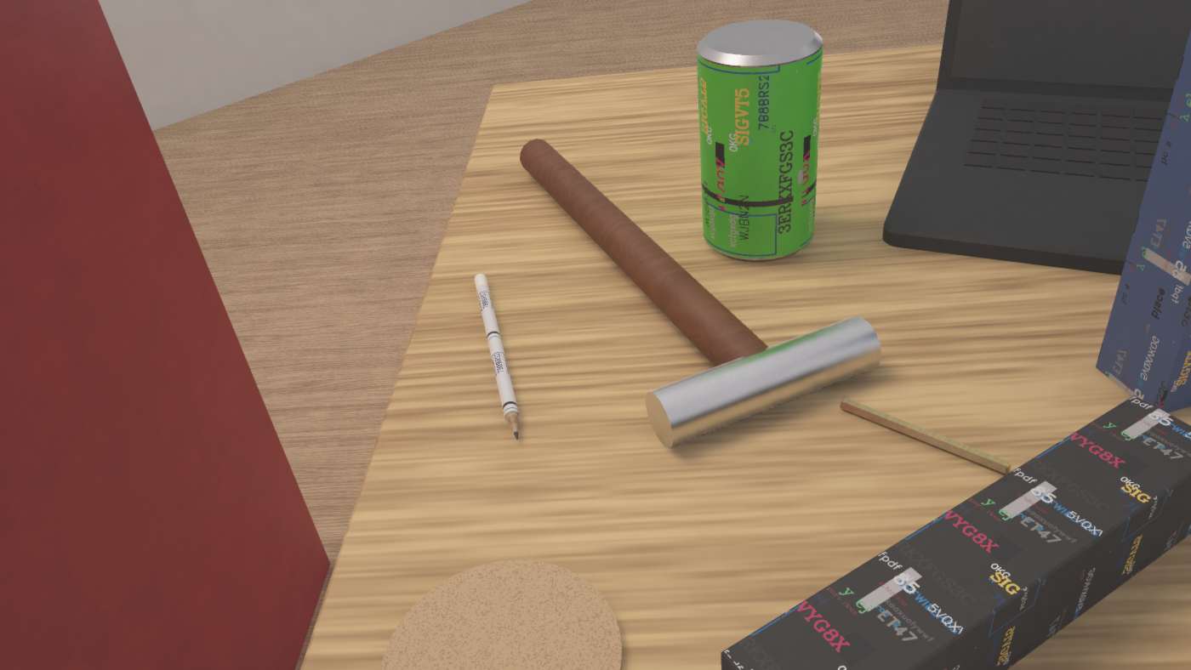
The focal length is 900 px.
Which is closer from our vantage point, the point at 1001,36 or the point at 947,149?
the point at 947,149

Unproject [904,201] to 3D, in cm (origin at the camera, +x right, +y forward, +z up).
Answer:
(18.6, 53.9, 8.1)

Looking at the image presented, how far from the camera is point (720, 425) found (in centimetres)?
39.9

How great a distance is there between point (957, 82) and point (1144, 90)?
12.1cm

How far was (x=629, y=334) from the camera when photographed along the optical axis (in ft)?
1.565

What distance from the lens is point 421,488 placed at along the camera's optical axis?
398 mm

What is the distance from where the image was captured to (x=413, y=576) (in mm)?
358

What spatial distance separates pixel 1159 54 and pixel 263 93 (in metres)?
2.732

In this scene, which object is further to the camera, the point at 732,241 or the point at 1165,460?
the point at 732,241

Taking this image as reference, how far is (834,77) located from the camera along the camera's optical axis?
74.2 centimetres

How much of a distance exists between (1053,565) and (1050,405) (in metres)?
0.141

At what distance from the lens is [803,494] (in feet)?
1.222

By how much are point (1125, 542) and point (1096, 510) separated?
0.72 inches

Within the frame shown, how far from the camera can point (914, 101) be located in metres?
0.687

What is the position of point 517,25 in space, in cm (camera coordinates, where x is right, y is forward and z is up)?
(-27.5, 316.8, 109.2)

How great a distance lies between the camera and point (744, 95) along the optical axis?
18.17 inches
